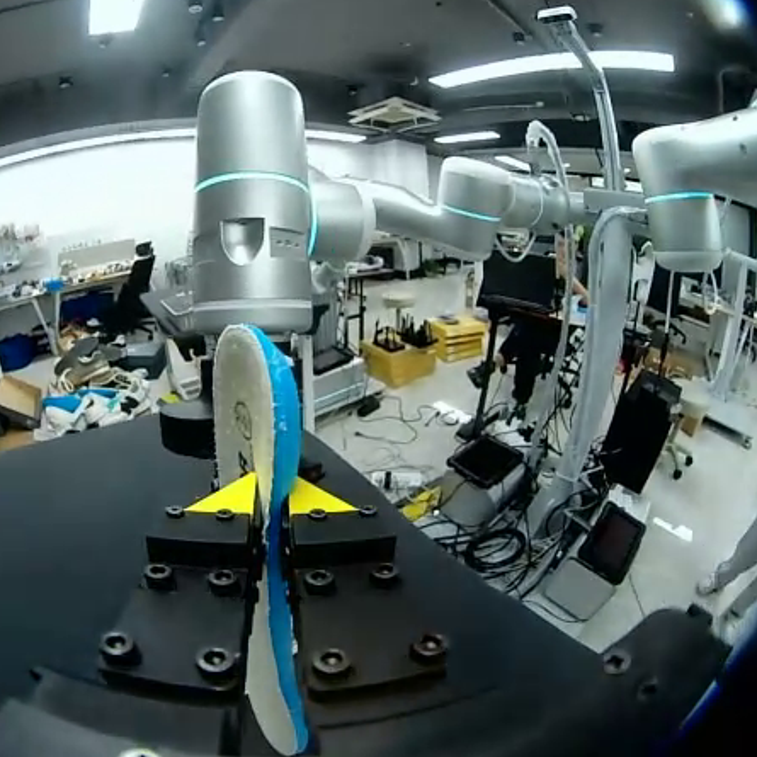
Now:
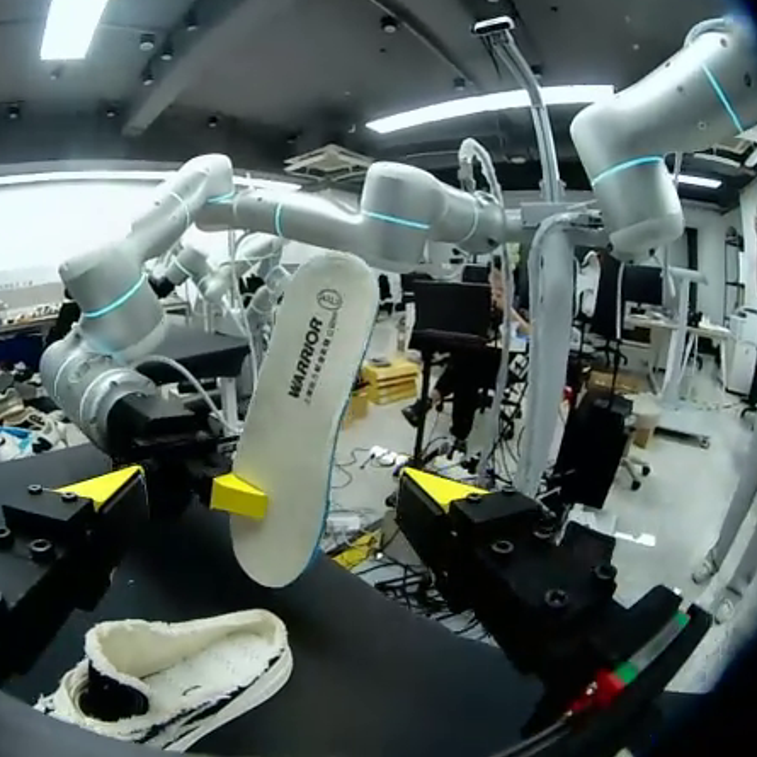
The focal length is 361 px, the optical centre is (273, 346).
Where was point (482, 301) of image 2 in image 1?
[547, 270]
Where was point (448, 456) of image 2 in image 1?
[507, 422]
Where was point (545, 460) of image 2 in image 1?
[593, 436]
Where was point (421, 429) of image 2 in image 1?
[484, 391]
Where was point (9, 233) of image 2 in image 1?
[73, 197]
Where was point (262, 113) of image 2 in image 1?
[322, 66]
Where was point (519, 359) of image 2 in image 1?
[579, 333]
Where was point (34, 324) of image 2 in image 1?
[106, 281]
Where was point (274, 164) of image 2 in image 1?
[337, 115]
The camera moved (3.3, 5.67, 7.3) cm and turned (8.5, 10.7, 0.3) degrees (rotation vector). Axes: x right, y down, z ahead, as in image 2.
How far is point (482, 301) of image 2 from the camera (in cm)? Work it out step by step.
Match in image 1: (547, 270)
Lens distortion: too large to triangulate
Depth by eye ≈ 127.9 cm
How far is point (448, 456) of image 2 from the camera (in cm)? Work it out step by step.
Match in image 1: (507, 422)
Lens distortion: too large to triangulate
Depth by eye ≈ 123.2 cm
